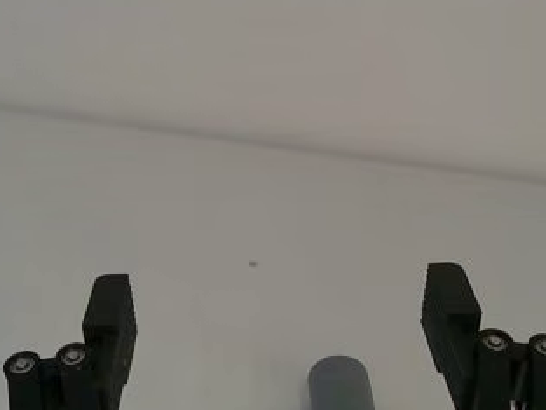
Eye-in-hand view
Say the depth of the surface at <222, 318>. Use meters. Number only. 0.346
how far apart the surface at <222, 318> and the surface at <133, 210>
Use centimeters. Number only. 11.9
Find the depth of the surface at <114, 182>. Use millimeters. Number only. 460
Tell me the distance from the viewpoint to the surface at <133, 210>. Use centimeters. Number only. 43.2
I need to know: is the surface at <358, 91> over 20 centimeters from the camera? yes
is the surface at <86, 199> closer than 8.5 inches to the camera no
